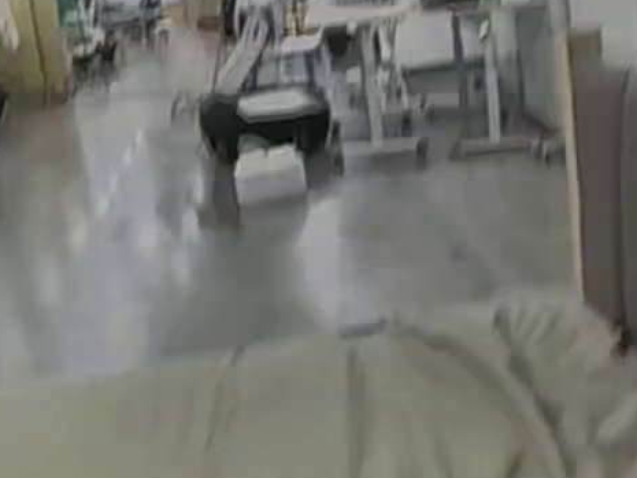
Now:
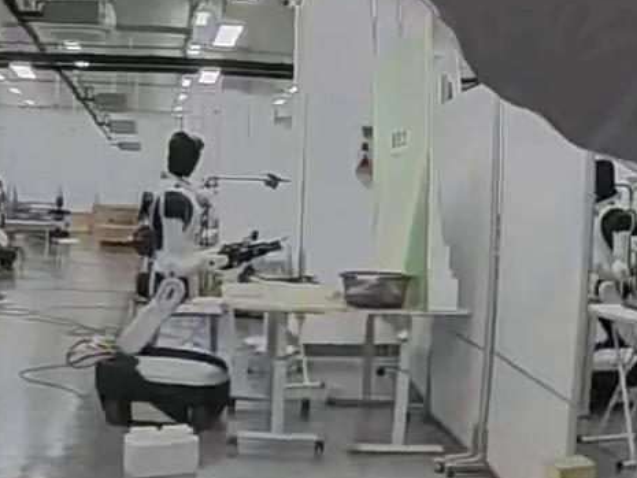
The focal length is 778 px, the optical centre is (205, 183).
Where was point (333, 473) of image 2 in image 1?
[438, 173]
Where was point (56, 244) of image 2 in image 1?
[153, 32]
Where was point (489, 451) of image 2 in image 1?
hidden
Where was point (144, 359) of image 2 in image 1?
[244, 98]
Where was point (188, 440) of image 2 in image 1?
[295, 163]
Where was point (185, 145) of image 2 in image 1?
out of view
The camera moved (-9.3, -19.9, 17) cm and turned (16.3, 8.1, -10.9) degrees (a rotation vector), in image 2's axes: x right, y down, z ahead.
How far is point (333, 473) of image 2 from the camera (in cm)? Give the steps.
Same point in image 1: (438, 173)
Lens distortion: too large to triangulate
Estimated depth ~ 334.2 cm
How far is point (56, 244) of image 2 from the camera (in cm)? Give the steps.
Same point in image 1: (153, 32)
Lens distortion: small
With the camera's turn undone = (153, 32) rotated by (-16.3, -8.1, 10.9) degrees = (51, 236)
Disparity in y = 236 - 244 = -8 px, too small to triangulate
Estimated depth ~ 697.2 cm
